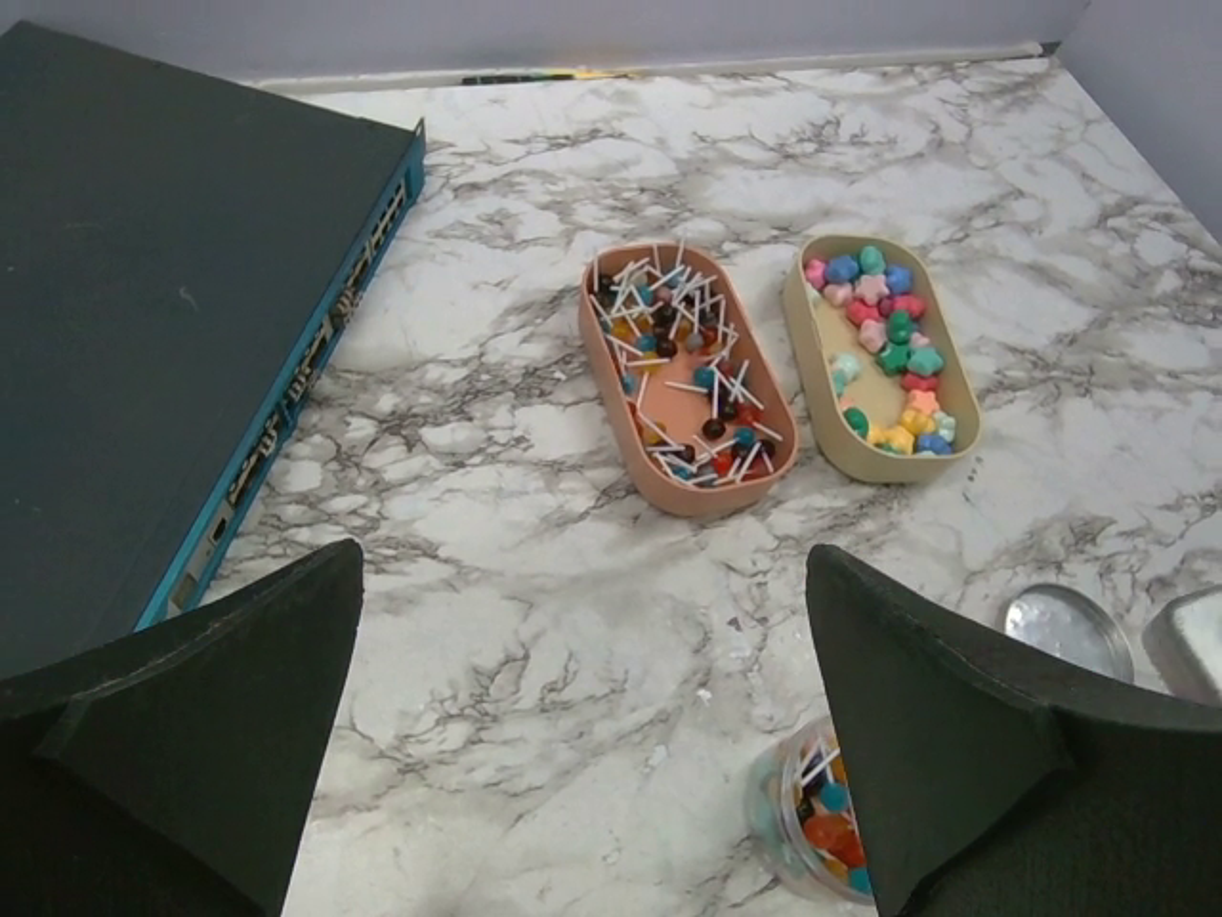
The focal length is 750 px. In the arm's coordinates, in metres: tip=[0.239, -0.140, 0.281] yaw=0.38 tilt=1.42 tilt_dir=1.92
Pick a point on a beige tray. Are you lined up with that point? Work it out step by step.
Beige tray: pixel (821, 333)
Going straight down, the gripper lands at: (522, 776)
Gap right in the image ≈ 0.199 m
Gap up in the image ≈ 0.305 m
Image right, in the arm's axes = (cos(yaw), sin(yaw)) = (cos(0.38), sin(0.38)) = (0.929, 0.371)
Image up, in the arm's axes = (-sin(yaw), cos(yaw)) = (-0.371, 0.929)
Move = gap right × image right + gap up × image up = 0.199 × (0.929, 0.371) + 0.305 × (-0.371, 0.929) = (0.072, 0.357) m
Goal = tip + move = (0.239, -0.140) + (0.072, 0.357) = (0.311, 0.217) m
Distance to move = √(0.072² + 0.357²) = 0.364 m
Lined up (within 0.02 m)? 0.364 ≥ 0.02, so no
